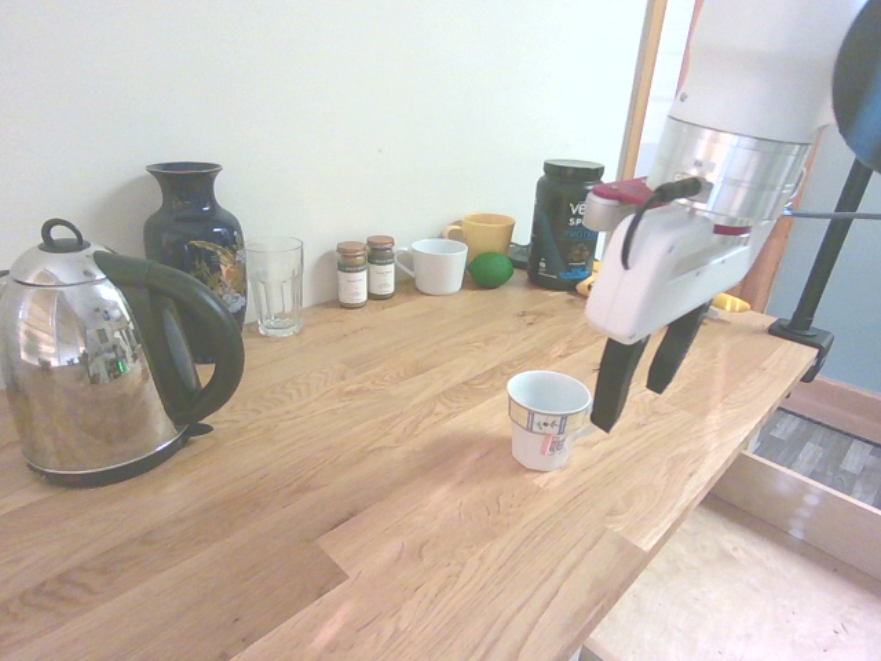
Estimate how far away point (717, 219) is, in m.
0.340
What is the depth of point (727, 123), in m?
0.311
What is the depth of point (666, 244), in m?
0.305
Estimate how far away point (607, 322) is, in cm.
33.5
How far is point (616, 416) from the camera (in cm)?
40.8
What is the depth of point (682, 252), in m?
0.318
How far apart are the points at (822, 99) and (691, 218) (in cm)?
9.0
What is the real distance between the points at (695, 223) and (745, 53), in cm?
9.4
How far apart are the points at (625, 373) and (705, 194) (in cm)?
13.0
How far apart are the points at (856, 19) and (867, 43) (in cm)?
8.0
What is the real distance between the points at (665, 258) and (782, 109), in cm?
10.4
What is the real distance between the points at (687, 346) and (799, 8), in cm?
25.1
